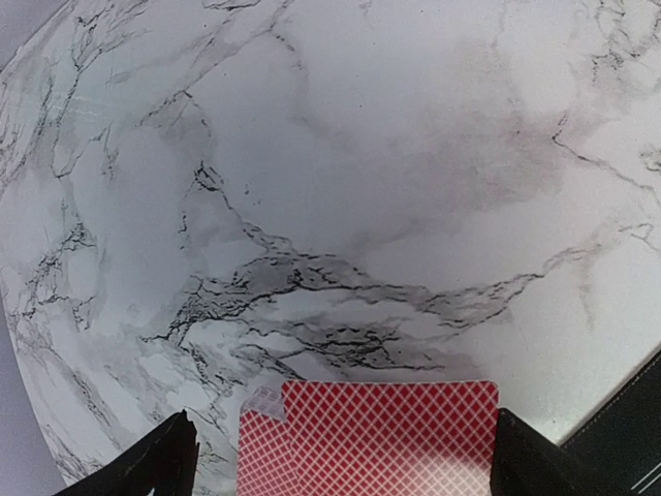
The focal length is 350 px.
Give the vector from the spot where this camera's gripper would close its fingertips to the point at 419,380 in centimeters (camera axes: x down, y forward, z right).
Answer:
(-1.3, 1.2, 2.6)

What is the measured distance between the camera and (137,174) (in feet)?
0.423

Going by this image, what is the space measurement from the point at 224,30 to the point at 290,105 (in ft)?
0.154

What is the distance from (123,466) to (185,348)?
7.4 centimetres

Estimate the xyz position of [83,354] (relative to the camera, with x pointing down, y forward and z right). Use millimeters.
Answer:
(58, 159, -147)

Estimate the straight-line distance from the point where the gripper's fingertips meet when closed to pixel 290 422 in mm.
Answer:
16

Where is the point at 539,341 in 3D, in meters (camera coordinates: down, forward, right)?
(0.026, 0.092, 0.062)

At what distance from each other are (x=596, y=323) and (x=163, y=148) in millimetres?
167

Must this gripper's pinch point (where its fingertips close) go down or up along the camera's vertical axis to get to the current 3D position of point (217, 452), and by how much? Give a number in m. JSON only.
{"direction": "down", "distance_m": 0.037}

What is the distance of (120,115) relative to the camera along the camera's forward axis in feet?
0.425

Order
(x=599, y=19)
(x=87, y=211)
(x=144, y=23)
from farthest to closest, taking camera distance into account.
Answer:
(x=87, y=211)
(x=144, y=23)
(x=599, y=19)

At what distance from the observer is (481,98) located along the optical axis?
0.293 ft

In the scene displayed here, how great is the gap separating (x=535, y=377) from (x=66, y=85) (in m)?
0.262

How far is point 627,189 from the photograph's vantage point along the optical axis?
79 mm

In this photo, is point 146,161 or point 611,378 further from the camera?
point 146,161

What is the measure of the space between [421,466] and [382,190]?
8.0cm

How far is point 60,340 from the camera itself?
0.548 feet

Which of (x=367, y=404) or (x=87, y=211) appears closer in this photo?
(x=367, y=404)

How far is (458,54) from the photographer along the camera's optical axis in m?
0.089

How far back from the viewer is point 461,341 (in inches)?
3.92

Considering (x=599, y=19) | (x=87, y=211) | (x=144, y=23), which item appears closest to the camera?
(x=599, y=19)

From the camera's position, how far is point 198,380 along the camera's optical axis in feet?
0.433

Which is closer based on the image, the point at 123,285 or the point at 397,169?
the point at 397,169

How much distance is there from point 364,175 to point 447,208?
27 mm

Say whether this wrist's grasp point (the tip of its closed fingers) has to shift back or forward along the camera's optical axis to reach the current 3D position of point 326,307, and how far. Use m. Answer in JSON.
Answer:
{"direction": "forward", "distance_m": 0.018}

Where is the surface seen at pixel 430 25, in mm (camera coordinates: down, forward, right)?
(-72, 90, 29)

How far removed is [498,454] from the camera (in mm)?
82
